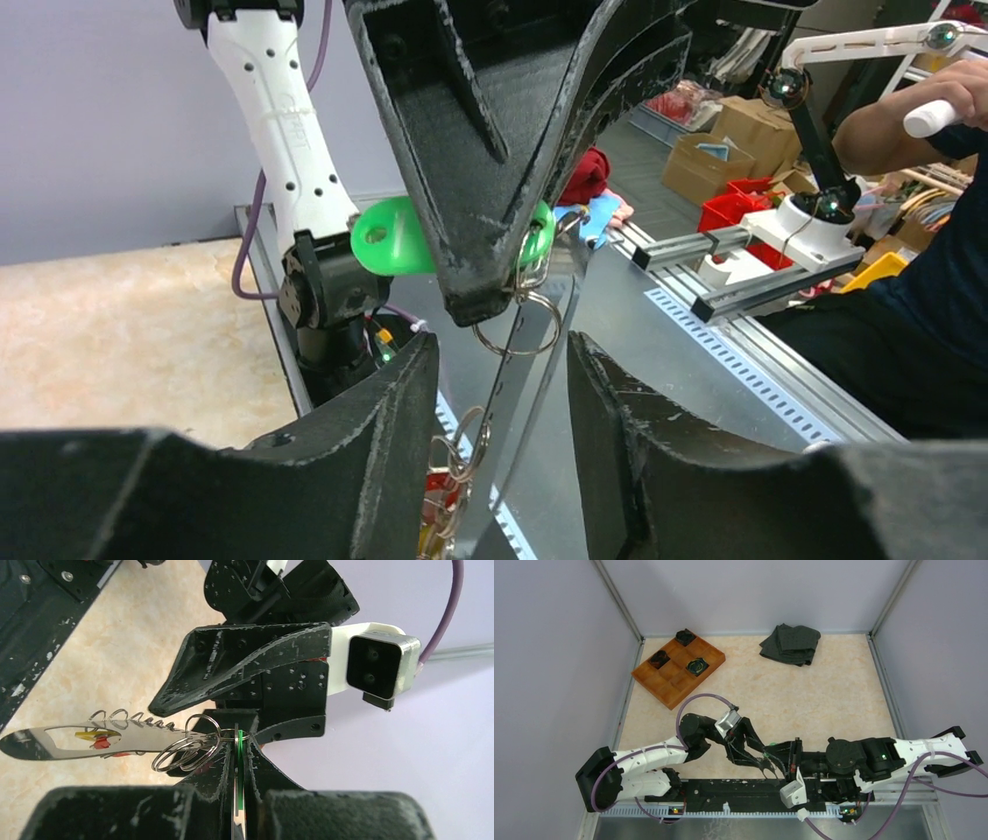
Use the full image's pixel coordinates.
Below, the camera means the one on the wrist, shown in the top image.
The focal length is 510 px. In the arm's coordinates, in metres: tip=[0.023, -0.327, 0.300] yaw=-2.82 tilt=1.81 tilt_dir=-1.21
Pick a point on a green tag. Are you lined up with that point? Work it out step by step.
Green tag: at (391, 239)
Going straight down, the gripper lands at: (502, 346)
Gap right in the image ~ -0.032 m
Gap up in the image ~ -0.007 m, after correcting for the viewing angle (in raw pixels, the point is above the landing spot)
Image right, in the arm's axes = (cos(yaw), sin(yaw)) = (cos(-2.82), sin(-2.82)) = (-0.949, -0.316)
Image up, in the arm's axes = (-sin(yaw), cos(yaw)) = (0.316, -0.949)
Move = gap right * image right + gap up * image up = -0.032 * (-0.949, -0.316) + (-0.007) * (0.316, -0.949) = (0.028, 0.017) m
Target = tip + move = (0.023, -0.327) + (0.028, 0.017) = (0.051, -0.310) m
Length of the move = sqrt(0.028**2 + 0.017**2) = 0.033 m
Lined up (within 0.02 m)? 0.033 >= 0.02, so no
